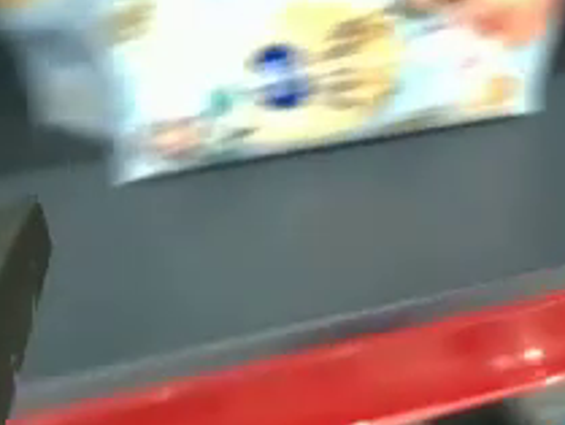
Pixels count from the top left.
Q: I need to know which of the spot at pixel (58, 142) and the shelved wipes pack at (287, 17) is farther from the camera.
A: spot at pixel (58, 142)
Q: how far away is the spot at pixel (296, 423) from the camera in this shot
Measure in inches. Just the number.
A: 13.3
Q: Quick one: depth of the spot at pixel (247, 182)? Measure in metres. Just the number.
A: 0.419
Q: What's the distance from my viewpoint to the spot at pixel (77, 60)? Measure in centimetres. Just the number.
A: 41.6
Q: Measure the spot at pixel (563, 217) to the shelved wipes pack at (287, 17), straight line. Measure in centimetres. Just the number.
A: 14.7
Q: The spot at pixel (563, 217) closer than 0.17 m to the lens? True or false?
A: false
